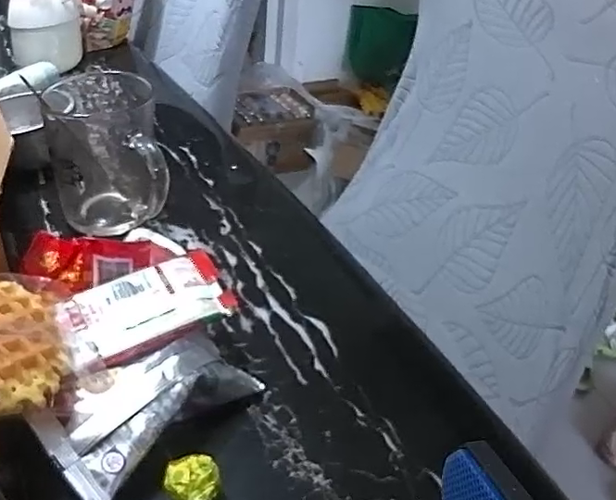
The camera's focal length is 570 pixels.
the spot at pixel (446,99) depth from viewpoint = 0.711 m
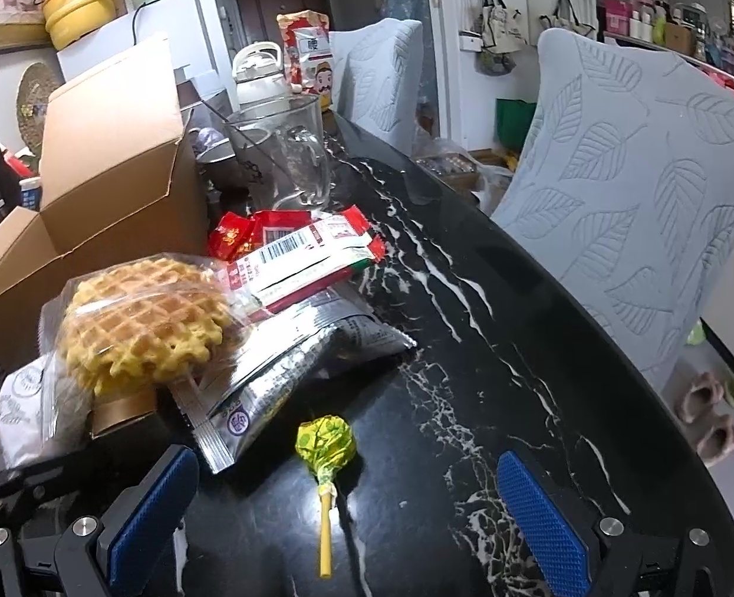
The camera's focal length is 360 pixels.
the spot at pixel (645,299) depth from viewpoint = 0.394 m
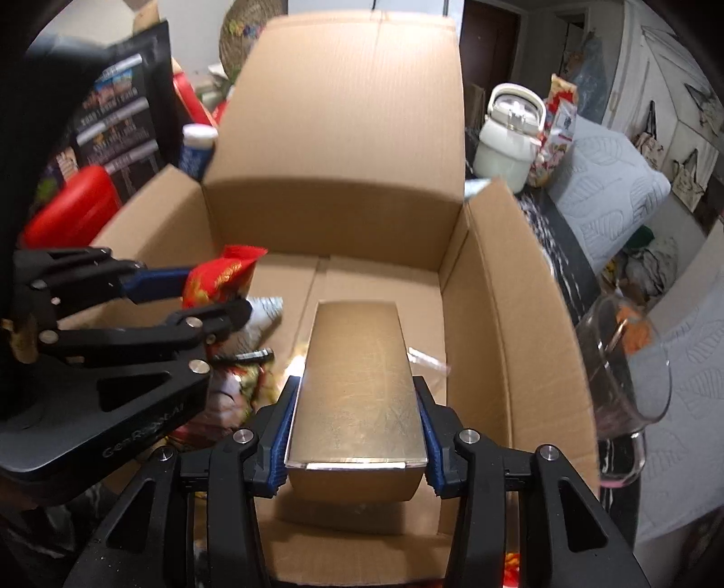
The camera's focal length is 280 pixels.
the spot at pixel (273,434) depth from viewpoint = 0.078 m
